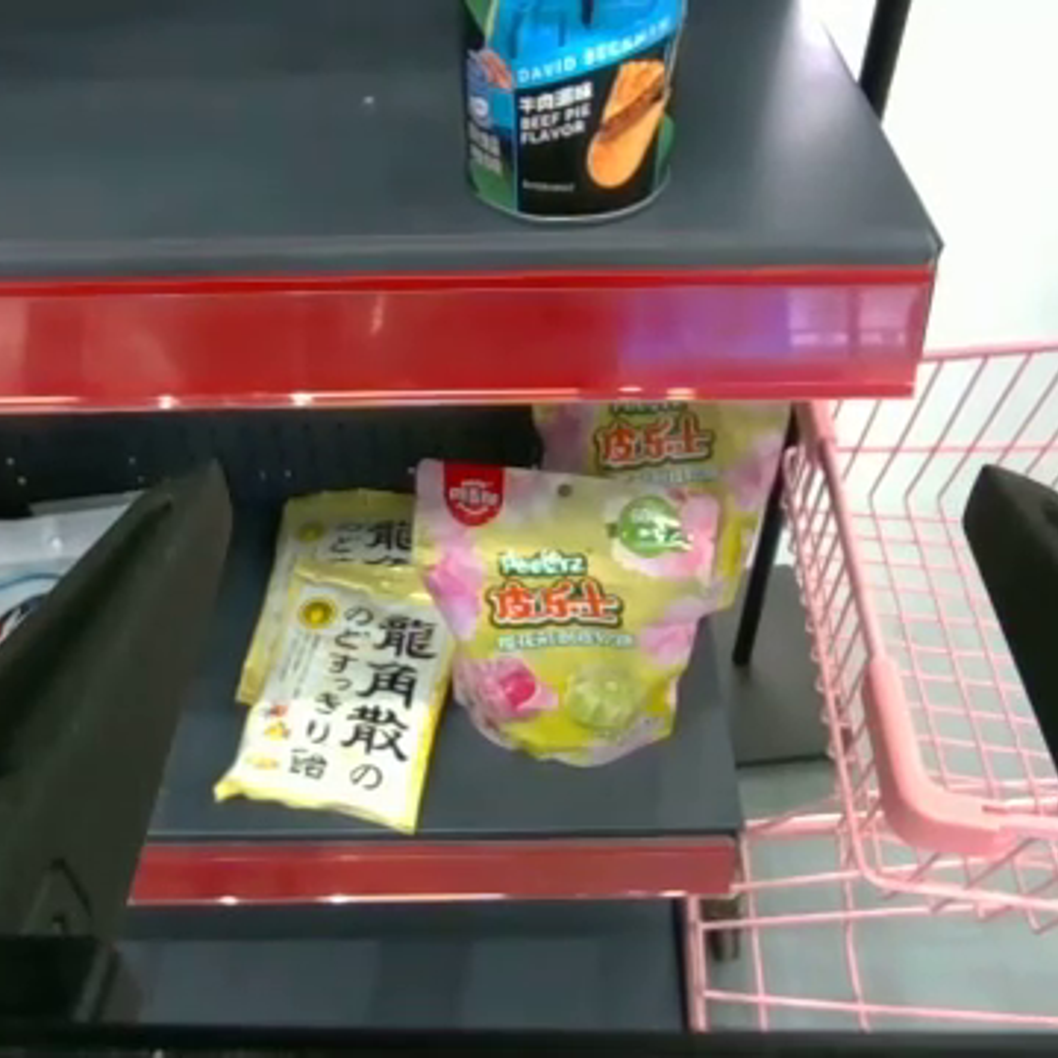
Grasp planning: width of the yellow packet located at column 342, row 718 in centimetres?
12.0 cm
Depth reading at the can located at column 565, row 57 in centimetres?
26.9 cm
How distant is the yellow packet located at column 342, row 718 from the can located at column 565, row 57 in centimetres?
47.2 cm
